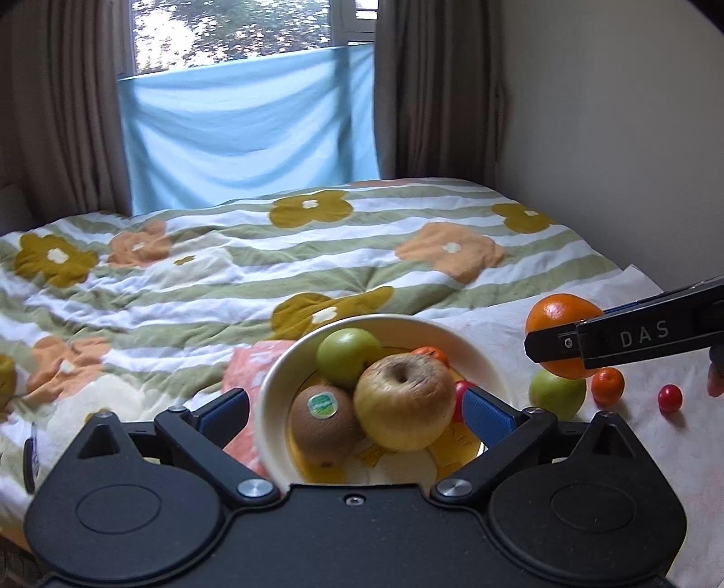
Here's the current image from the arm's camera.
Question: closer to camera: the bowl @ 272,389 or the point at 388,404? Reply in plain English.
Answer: That would be the point at 388,404.

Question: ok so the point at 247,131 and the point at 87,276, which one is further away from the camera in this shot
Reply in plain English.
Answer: I'd go with the point at 247,131.

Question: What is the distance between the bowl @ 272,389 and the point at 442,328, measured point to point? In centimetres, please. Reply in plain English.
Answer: About 16.0cm, straight-line.

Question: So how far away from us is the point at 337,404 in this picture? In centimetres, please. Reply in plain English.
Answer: It's 23.5cm away.

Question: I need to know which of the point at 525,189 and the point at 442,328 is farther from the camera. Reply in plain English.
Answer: The farther one is the point at 525,189.

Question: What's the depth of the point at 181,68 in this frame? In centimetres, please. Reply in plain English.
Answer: I'd say 98.2cm.

